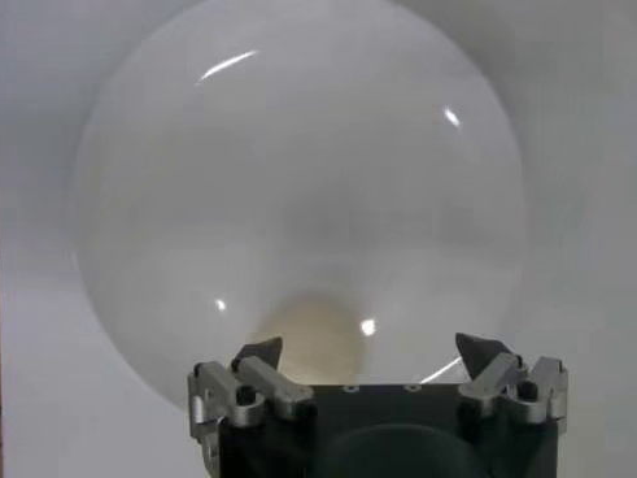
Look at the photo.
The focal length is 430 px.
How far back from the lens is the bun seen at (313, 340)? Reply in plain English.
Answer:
Measured from the camera, the bun seen at (313, 340) is 32.3cm away.
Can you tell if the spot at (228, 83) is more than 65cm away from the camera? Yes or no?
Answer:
No.
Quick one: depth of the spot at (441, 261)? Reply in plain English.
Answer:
Seen from the camera, the spot at (441, 261) lies at a depth of 32.3cm.
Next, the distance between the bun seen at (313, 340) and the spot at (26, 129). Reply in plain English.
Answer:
The distance from the bun seen at (313, 340) to the spot at (26, 129) is 24.0cm.
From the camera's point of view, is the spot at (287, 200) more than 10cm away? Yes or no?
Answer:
Yes.
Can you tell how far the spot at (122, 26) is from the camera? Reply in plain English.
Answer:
From the viewpoint of this photo, the spot at (122, 26) is 29.4cm away.
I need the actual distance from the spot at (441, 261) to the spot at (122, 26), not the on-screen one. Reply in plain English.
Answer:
The distance separating the spot at (441, 261) and the spot at (122, 26) is roughly 27.6cm.
